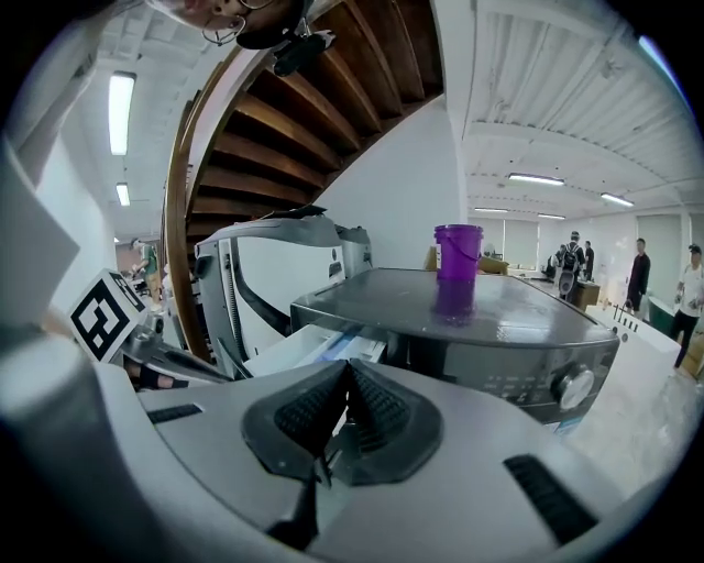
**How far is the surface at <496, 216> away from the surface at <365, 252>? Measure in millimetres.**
Approx. 5558 millimetres

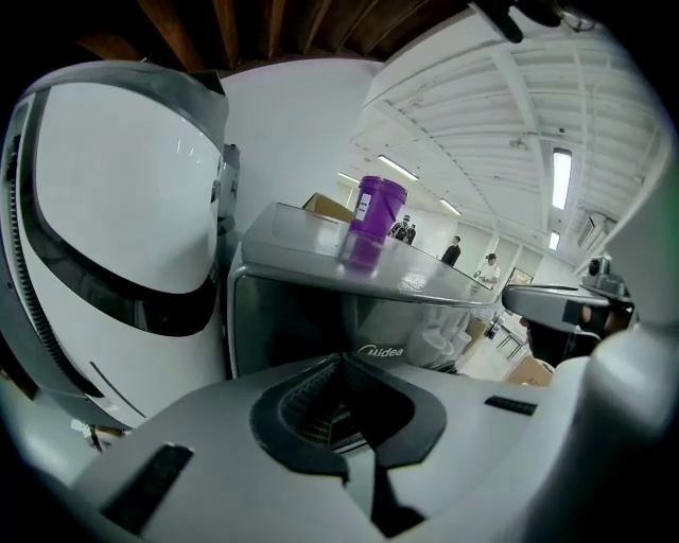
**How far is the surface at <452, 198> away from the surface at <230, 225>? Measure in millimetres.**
Approx. 5390 millimetres

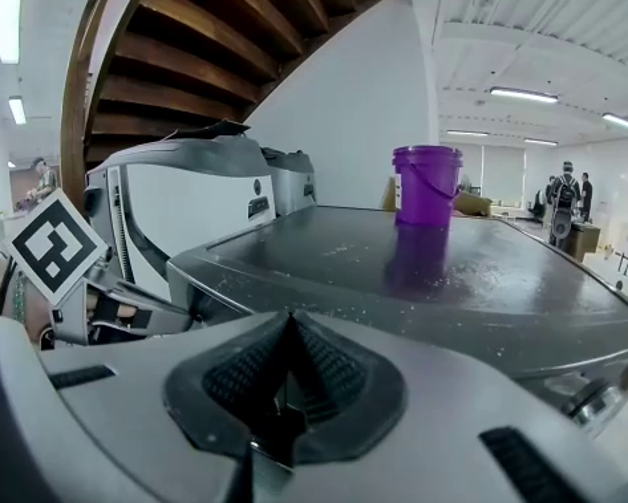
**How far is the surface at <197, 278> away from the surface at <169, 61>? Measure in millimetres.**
Approx. 1329 millimetres

